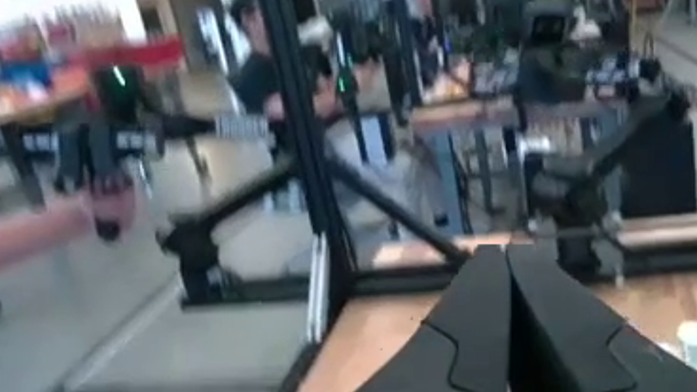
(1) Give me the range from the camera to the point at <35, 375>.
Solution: 285.5 cm
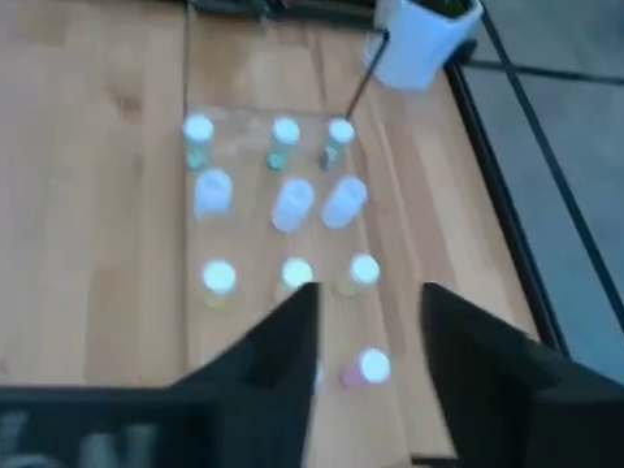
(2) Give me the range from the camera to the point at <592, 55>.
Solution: 262.0 cm
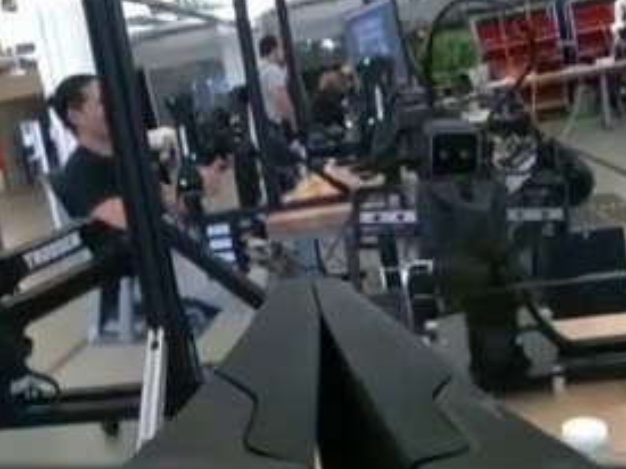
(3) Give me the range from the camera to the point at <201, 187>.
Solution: 256.1 cm
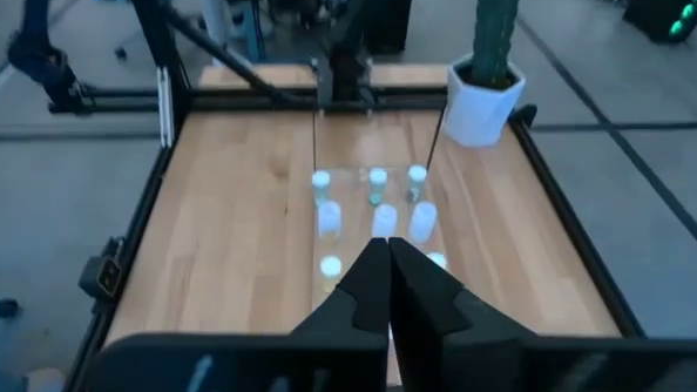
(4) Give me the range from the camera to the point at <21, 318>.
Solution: 138.1 cm
